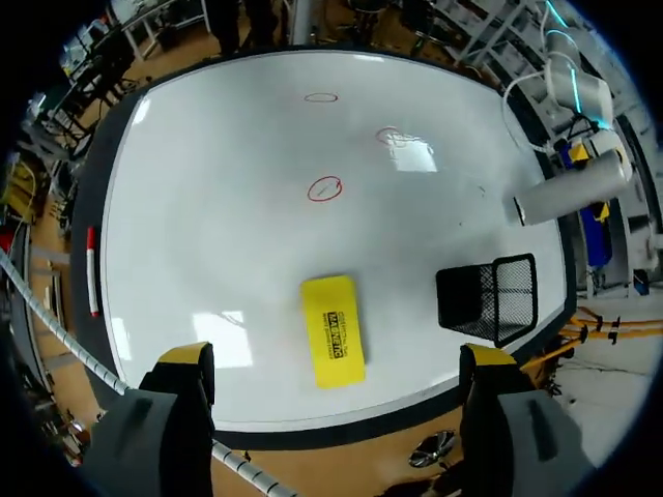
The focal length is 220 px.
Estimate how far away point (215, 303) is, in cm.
20.3
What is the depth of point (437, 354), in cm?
22.9
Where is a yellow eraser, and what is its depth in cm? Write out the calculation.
Pixel: (329, 297)
Opposite edges: (309, 335), (359, 328)
Span in pixels = √((359 − 309)² + (335 − 328)²) = 50 px
Real span ≈ 4.7 cm
Distance = focal length × real span ÷ span in pixels = 220 × 4.7 ÷ 50 = 20.7 cm
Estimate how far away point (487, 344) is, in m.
0.24
